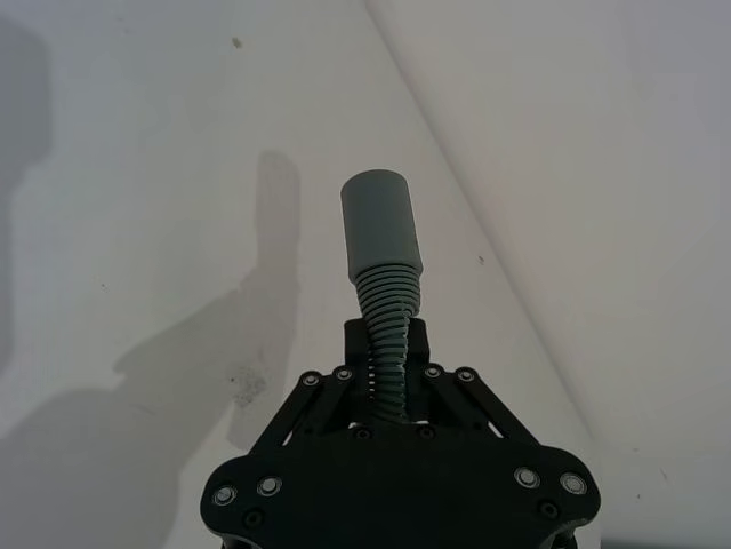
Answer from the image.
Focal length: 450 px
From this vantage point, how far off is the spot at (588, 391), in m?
0.373
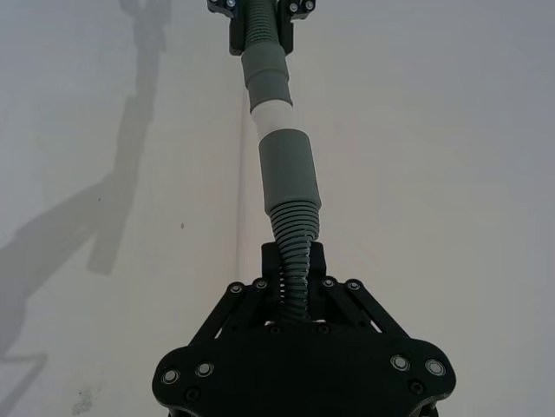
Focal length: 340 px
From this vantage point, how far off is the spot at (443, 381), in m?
0.099
